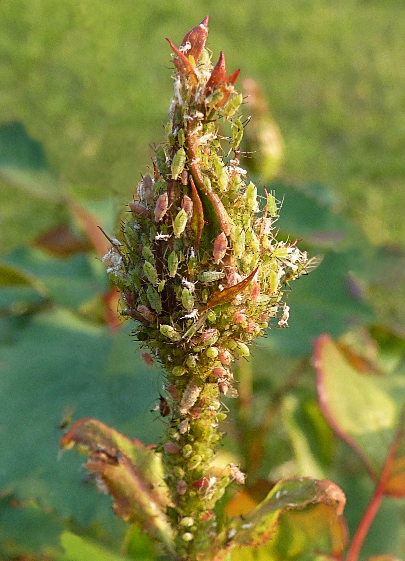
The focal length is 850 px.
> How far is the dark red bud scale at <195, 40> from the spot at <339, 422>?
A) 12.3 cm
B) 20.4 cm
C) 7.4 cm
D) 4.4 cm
C) 7.4 cm
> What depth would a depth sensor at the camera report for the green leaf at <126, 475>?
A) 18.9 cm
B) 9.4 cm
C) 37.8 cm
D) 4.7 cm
B) 9.4 cm
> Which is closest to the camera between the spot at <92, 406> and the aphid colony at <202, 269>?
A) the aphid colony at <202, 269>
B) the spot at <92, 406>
A) the aphid colony at <202, 269>
